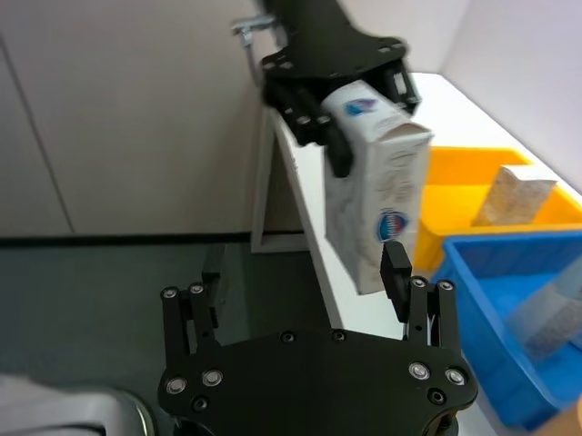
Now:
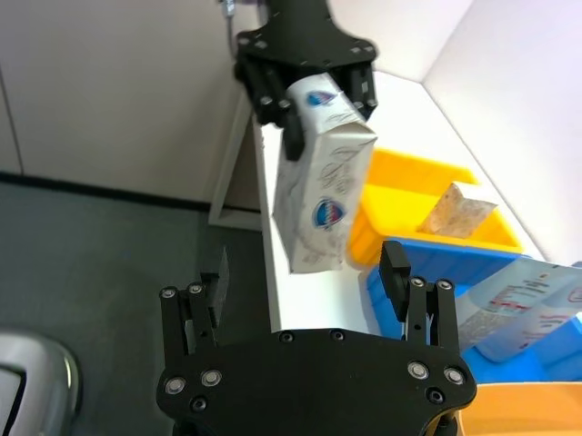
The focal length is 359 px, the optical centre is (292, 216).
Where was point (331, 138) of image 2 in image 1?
[383, 145]
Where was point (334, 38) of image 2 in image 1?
[359, 43]
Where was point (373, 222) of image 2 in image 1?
[427, 225]
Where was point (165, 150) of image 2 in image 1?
[199, 188]
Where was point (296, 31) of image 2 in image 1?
[320, 43]
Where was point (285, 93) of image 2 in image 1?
[320, 108]
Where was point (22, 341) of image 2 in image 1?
[96, 398]
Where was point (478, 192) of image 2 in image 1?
[533, 171]
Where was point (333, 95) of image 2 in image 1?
[373, 100]
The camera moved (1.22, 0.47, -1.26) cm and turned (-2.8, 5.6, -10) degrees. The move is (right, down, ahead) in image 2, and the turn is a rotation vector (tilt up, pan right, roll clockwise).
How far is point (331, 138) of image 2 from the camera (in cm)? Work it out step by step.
In image 1: (383, 145)
Lens distortion: small
With the camera's turn undone = (383, 145) rotated by (2.8, -5.6, 10) degrees = (360, 142)
Shift in x = 360 − 331 = 29 px
Pixels from centre = 360 − 292 = 68 px
Depth = (focal length × move right − pixels from centre × move ahead) / shift = (359 × 1.22 − 68 × (-1.26)) / 29 = (437.98 − (-85.68)) / 29 = 523.66 / 29 = 18.1 cm
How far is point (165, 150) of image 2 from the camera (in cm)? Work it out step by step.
In image 1: (199, 188)
Lens distortion: small
With the camera's turn undone = (199, 188) rotated by (2.8, -5.6, 10) degrees = (168, 150)
Shift in x = 168 − 165 = 3 px, too small to triangulate
Depth by eye ≈ 114.5 cm
